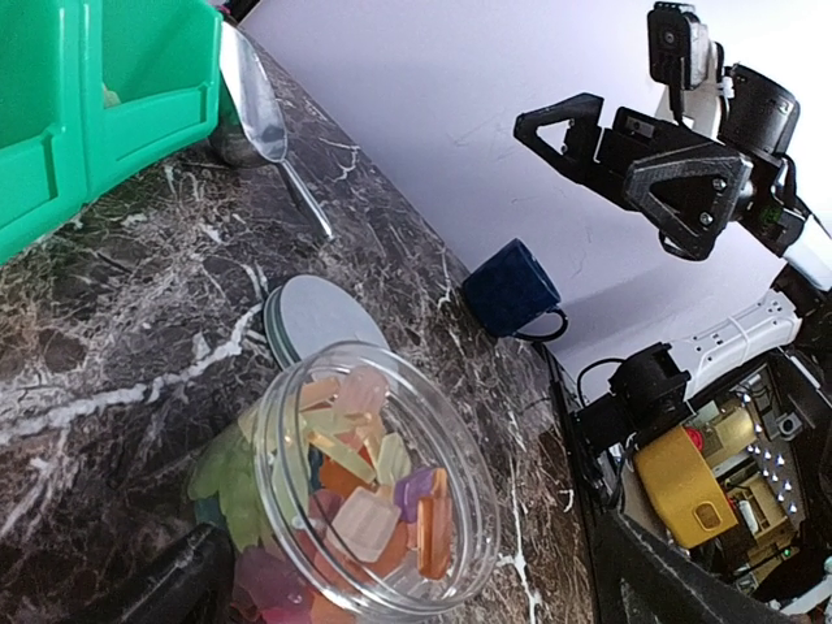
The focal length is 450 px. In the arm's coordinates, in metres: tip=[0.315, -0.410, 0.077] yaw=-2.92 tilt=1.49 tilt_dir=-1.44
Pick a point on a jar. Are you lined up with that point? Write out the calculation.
Jar: at (347, 486)
Spot straight below the gripper: (263, 607)
Offset right in the image ~ -0.012 m (measured in the arm's xy plane; from this camera angle, the point appears right of the landing spot)
Offset up in the image ~ 0.019 m
Image right, in the arm's axes = (cos(yaw), sin(yaw)) = (cos(-2.92), sin(-2.92)) = (-0.976, -0.220)
Image up, in the arm's axes = (-sin(yaw), cos(yaw)) = (0.220, -0.976)
Move = offset right * image right + offset up * image up = -0.012 * (-0.976, -0.220) + 0.019 * (0.220, -0.976) = (0.016, -0.016) m
New position = tip + move = (0.315, -0.410) + (0.016, -0.016) = (0.331, -0.426) m
Distance to move = sqrt(0.016**2 + (-0.016)**2) = 0.023 m
Lined up (within 0.02 m)? 0.023 >= 0.02, so no
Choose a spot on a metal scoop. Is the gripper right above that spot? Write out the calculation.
Metal scoop: at (250, 137)
Spot straight below the gripper: (263, 607)
Offset right in the image ~ -0.111 m
Offset up in the image ~ 0.216 m
Image right, in the arm's axes = (cos(yaw), sin(yaw)) = (cos(-2.92), sin(-2.92)) = (-0.976, -0.220)
Image up, in the arm's axes = (-sin(yaw), cos(yaw)) = (0.220, -0.976)
Move = offset right * image right + offset up * image up = -0.111 * (-0.976, -0.220) + 0.216 * (0.220, -0.976) = (0.156, -0.186) m
New position = tip + move = (0.315, -0.410) + (0.156, -0.186) = (0.471, -0.596) m
Distance to move = sqrt(0.156**2 + (-0.186)**2) = 0.243 m
Lined up (within 0.02 m)? 0.243 >= 0.02, so no
